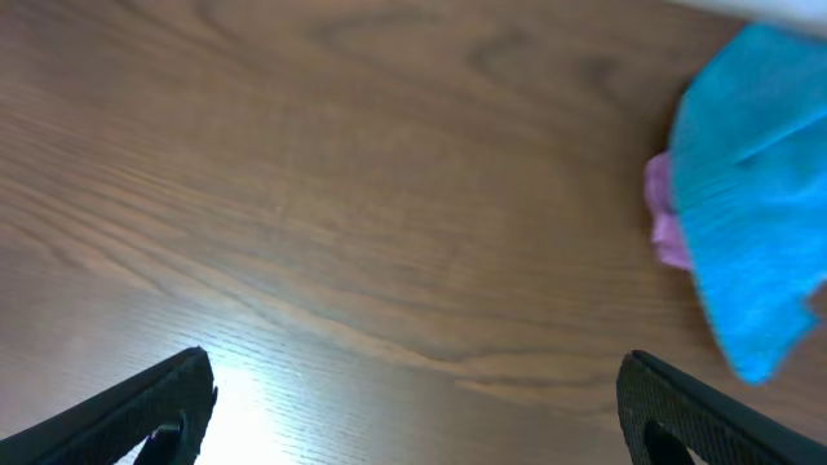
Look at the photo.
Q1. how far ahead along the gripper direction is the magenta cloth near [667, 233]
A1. 21.3 cm.

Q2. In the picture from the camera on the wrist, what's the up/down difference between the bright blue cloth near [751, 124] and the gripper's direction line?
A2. 1.8 cm up.

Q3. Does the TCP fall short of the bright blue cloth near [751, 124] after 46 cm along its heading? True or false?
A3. False.

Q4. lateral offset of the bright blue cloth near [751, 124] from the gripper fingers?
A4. 23.7 cm to the right.

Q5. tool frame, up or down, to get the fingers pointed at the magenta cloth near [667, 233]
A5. Down.

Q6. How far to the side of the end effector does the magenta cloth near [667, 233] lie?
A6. 19.2 cm to the right.

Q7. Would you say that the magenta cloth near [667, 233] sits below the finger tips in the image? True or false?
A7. False.

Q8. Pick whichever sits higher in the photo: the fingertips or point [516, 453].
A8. The fingertips.

